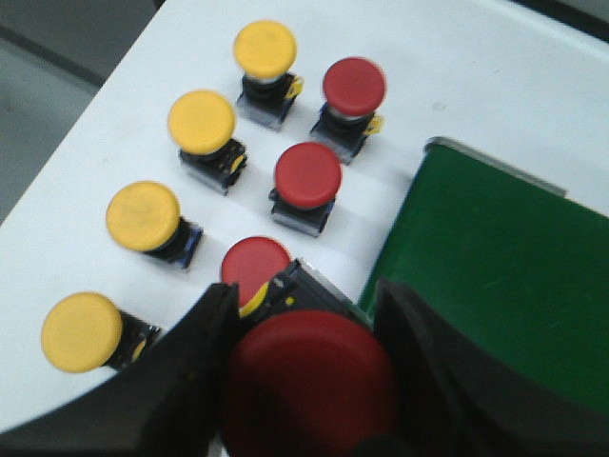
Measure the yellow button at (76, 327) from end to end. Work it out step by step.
Physical size ≈ 3.7 cm
Endpoints: (55, 306), (107, 358)
Apparent size = sqrt((107 - 55)^2 + (358 - 306)^2) = 74 px
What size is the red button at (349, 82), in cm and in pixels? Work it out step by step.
Physical size ≈ 3.6 cm
Endpoints: (329, 69), (380, 103)
Apparent size = sqrt((380 - 329)^2 + (103 - 69)^2) = 61 px
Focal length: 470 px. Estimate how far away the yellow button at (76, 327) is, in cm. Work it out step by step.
Distance = focal length * physical size / apparent size = 470 * 3.7 / 74 = 23.5 cm
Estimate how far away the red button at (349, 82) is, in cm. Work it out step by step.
Distance = focal length * physical size / apparent size = 470 * 3.6 / 61 = 27.7 cm
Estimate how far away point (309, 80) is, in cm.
36.0
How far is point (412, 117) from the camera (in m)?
0.353
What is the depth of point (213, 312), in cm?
10.5
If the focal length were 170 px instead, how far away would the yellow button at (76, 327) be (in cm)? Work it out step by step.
Distance = focal length * physical size / apparent size = 170 * 3.7 / 74 = 8.5 cm
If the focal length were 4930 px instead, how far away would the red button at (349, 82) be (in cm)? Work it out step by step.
Distance = focal length * physical size / apparent size = 4930 * 3.6 / 61 = 291.0 cm
